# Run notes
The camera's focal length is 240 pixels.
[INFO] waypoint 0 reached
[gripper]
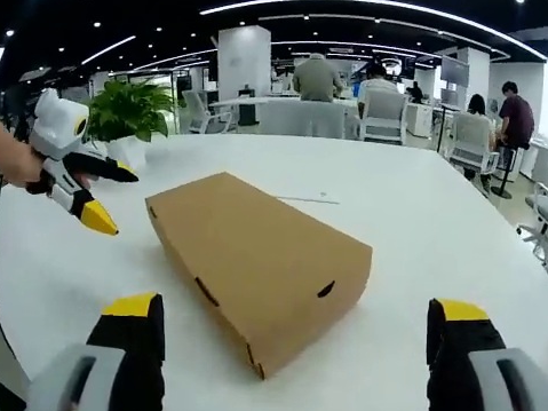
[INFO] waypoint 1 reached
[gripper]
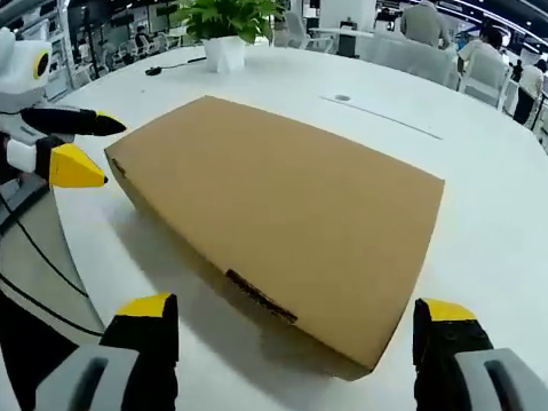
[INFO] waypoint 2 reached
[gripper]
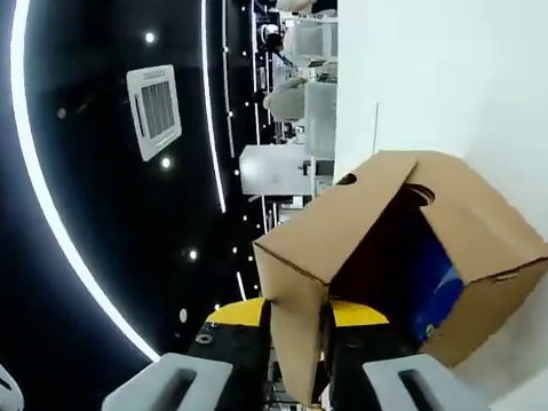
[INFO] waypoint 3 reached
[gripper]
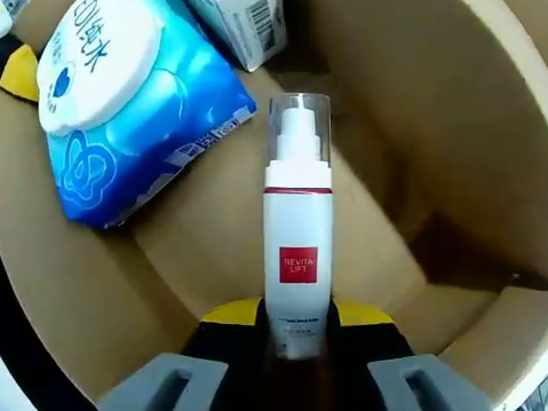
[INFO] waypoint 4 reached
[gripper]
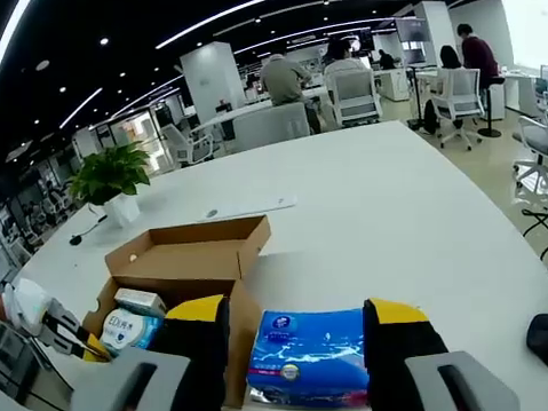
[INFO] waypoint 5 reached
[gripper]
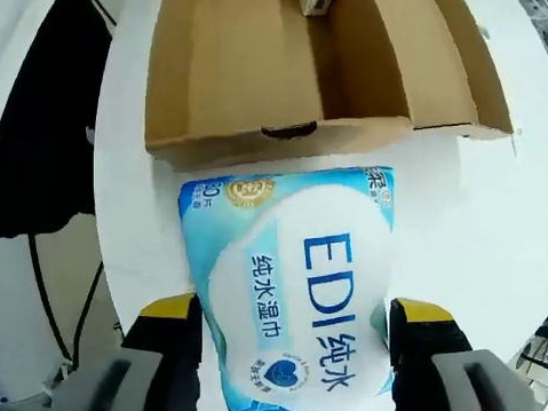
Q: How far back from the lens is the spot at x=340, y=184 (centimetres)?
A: 9
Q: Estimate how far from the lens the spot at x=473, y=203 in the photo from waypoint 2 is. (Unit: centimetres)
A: 12
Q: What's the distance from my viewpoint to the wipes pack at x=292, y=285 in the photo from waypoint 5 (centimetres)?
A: 9
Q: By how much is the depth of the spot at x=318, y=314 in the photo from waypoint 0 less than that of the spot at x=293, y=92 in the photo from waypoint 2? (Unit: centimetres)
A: 240
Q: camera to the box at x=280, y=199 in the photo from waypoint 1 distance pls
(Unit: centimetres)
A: 15
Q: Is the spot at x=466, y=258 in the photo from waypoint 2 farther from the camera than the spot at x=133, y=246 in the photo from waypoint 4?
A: no
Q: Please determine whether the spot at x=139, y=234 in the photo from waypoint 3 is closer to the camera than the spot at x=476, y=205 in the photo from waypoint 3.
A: no
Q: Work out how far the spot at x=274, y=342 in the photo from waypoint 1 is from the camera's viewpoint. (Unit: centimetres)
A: 17
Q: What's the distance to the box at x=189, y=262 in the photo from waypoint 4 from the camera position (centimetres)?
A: 39
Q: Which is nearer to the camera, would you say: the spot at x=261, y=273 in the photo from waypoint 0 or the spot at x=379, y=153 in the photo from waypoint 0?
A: spot at x=261, y=273 in the photo from waypoint 0
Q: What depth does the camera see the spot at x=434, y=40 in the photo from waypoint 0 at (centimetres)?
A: 431
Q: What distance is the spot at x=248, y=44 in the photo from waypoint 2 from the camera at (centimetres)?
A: 591
